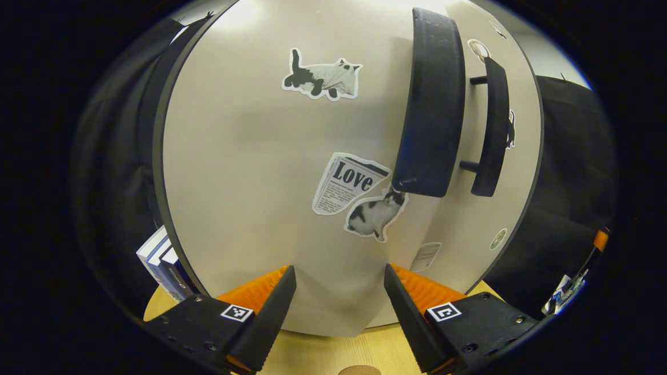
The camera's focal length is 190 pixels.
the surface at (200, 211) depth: 5 inches
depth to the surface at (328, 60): 3 inches
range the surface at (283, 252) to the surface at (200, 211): 3 inches
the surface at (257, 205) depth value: 5 inches
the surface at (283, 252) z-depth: 5 inches
